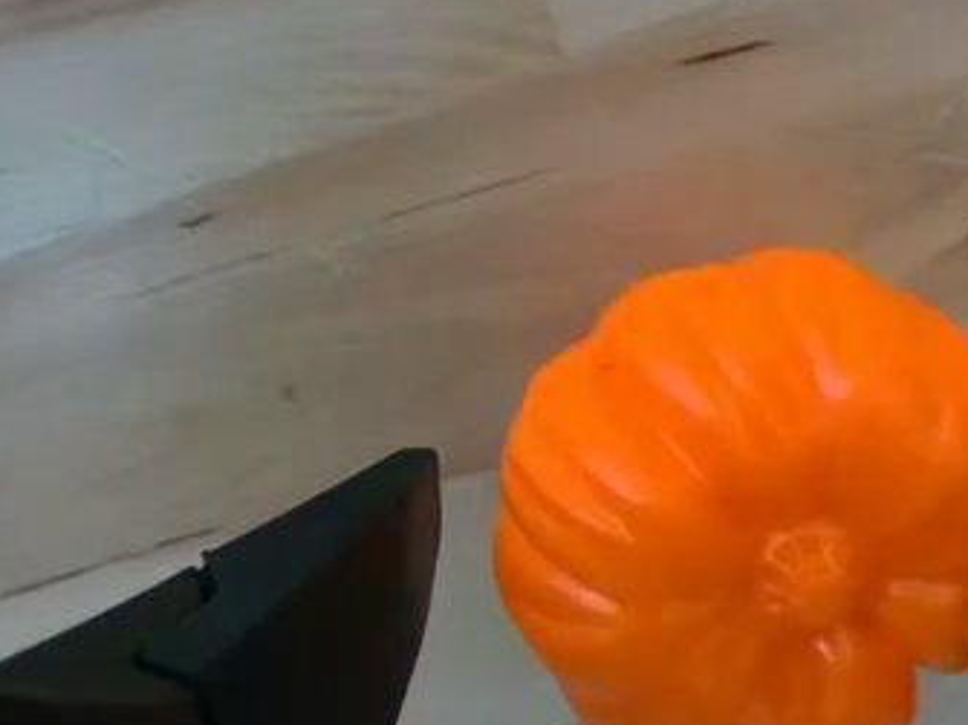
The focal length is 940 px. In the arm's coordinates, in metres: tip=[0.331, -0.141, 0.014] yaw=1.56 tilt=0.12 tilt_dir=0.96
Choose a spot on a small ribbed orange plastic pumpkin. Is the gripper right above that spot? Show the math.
Small ribbed orange plastic pumpkin: at (767, 509)
Spot straight below the gripper: (709, 489)
Error right in the image ≈ 0.000 m
Error up in the image ≈ 0.014 m (measured parallel to the ground, though from here the point appears below the landing spot)
Image right, in the arm's axes = (cos(yaw), sin(yaw)) = (cos(1.56), sin(1.56)) = (0.011, 1.000)
Image up, in the arm's axes = (-sin(yaw), cos(yaw)) = (-1.000, 0.011)
Move = error right × image right + error up × image up = 0.000 × (0.011, 1.000) + 0.014 × (-1.000, 0.011) = (-0.014, 0.000) m
Target = tip + move = (0.331, -0.141) + (-0.014, 0.000) = (0.317, -0.141) m
Length of the move = √((-0.014)² + 0.000²) = 0.014 m
Lined up (within 0.02 m)? 0.014 < 0.02, so yes
